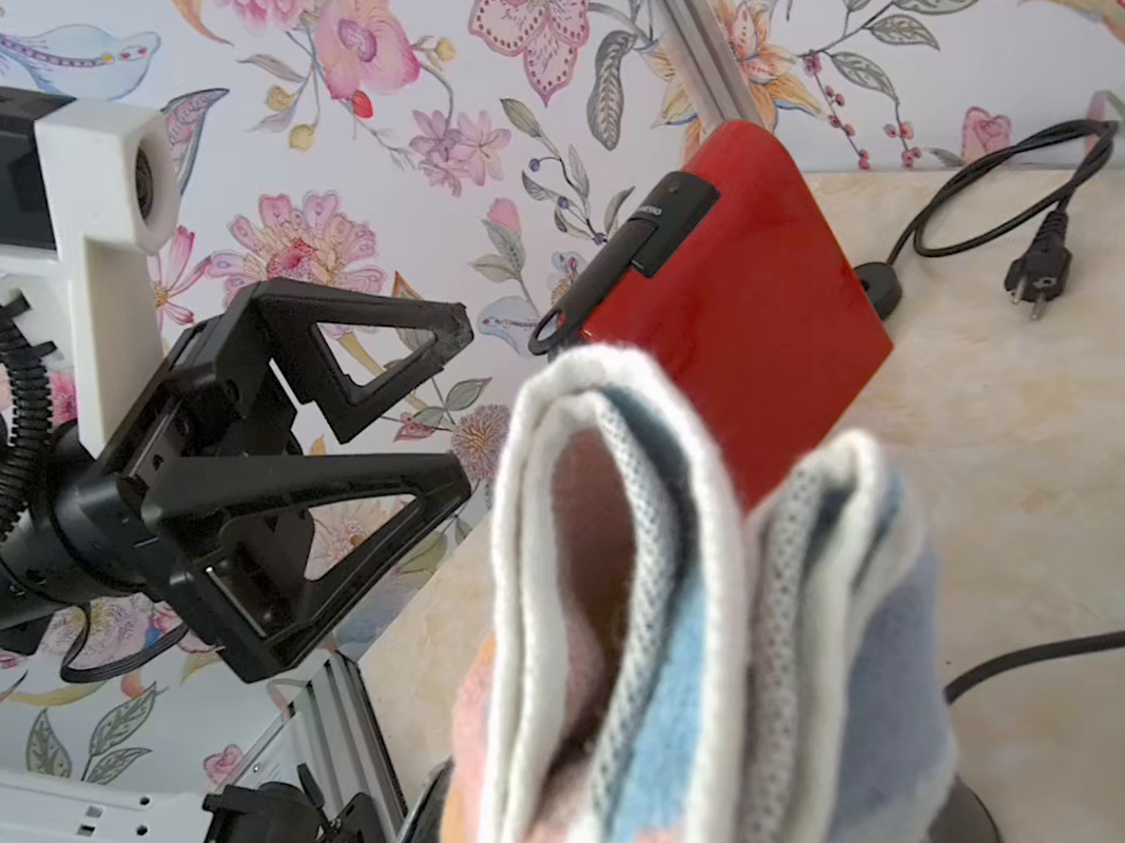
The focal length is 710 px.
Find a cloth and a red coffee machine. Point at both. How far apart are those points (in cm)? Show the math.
Cloth: pixel (705, 745), depth ≈ 6.5 cm
Red coffee machine: pixel (719, 280), depth ≈ 47.0 cm
Difference in the image plane ≈ 18.2 cm
Depth difference = 47.0 − 6.5 = 40.5 cm
Straight-line distance = √(difference in the image plane² + depth difference²) = √(18.2² + 40.5²) = 44.4 cm
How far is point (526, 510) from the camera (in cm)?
7.7
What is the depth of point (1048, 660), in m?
0.36
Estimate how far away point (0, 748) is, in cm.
69.6
